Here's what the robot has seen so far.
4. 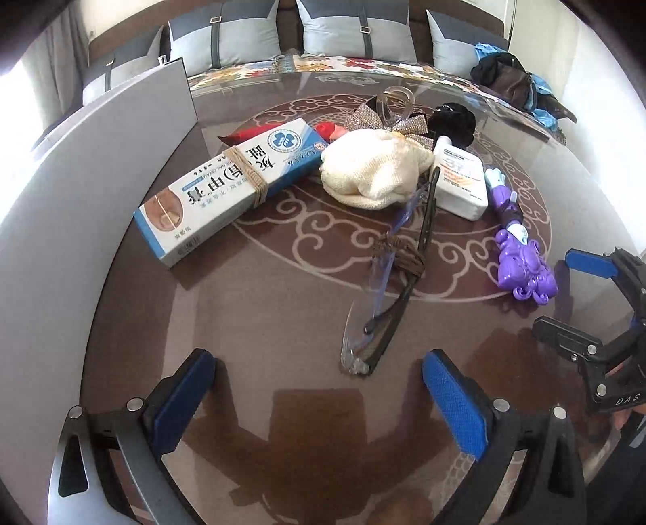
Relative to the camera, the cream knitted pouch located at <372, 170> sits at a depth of 13.2 cm.
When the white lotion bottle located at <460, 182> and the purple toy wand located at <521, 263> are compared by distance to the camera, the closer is the purple toy wand.
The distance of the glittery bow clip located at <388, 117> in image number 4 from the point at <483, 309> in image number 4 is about 18.4 cm.
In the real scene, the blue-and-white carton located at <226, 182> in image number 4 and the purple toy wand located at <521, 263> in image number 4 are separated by 19.2 cm, point to point.
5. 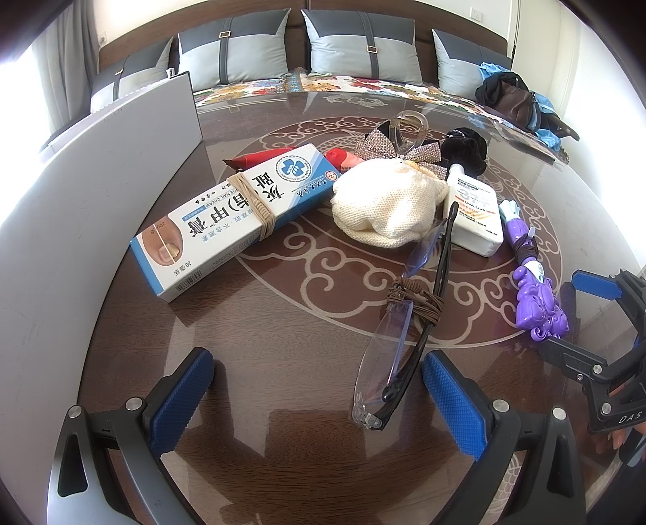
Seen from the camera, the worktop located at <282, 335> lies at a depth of 12.1 cm.
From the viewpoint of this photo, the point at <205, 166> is 22.0 cm away.
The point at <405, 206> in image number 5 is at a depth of 12.3 cm.
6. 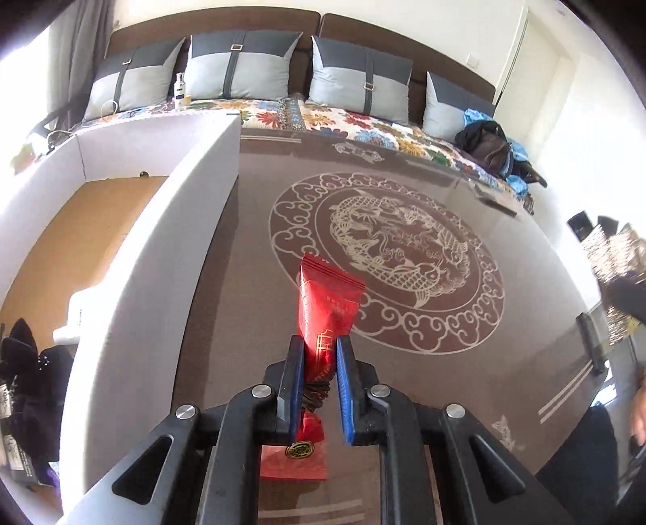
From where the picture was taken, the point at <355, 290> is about 14.6 cm away.
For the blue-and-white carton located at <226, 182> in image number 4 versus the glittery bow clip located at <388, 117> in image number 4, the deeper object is the glittery bow clip.
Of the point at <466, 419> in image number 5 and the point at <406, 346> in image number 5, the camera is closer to the point at <466, 419> in image number 5.
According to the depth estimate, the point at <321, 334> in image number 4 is 12.0 cm from the camera.
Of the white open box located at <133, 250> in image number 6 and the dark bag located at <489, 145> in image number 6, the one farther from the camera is the dark bag.
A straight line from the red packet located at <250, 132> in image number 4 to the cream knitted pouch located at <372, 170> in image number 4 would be 11.0 cm long.
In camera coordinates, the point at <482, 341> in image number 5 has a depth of 11.7 cm.
